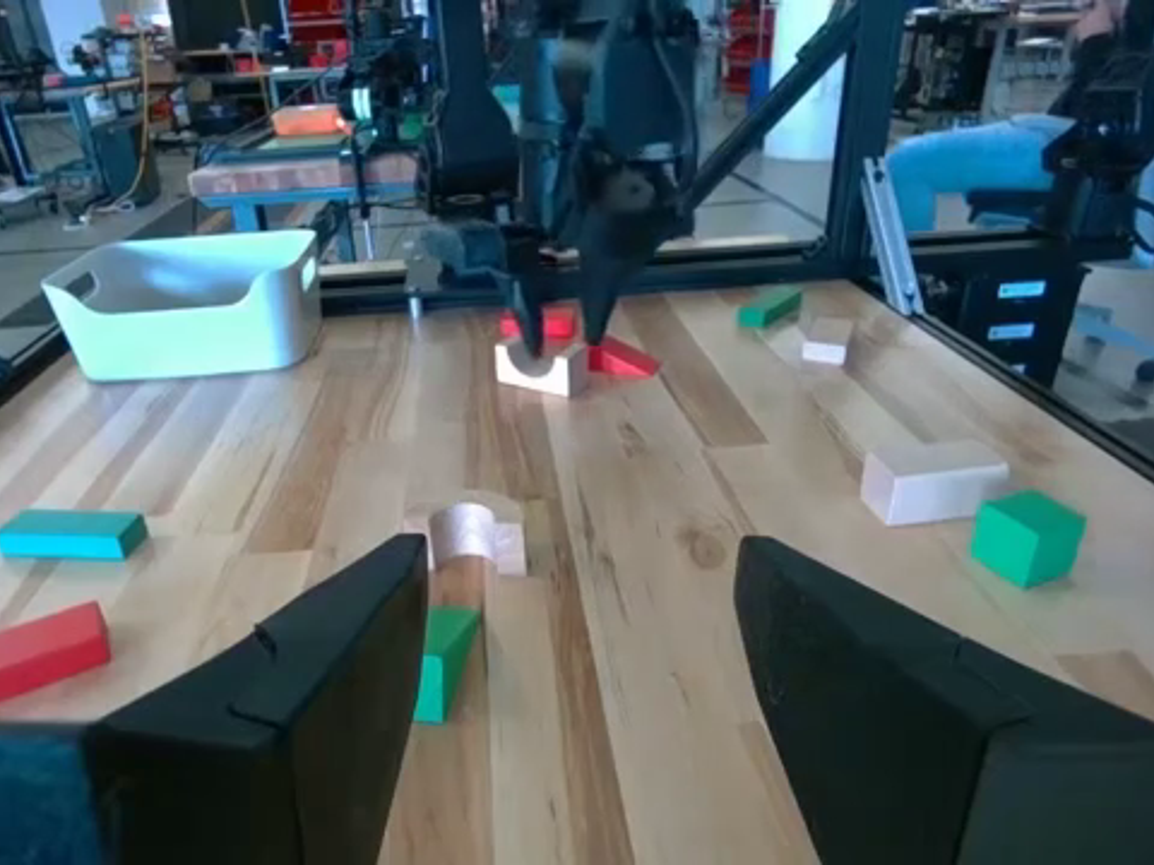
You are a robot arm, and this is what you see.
Query: camera to the wood block seen at x=929, y=481 distance pls
(in inches) Number only.
Result: 15.3
Query: What would you say the width of the wood block seen at x=929, y=481 is (inches)? Number only.
Result: 1.5
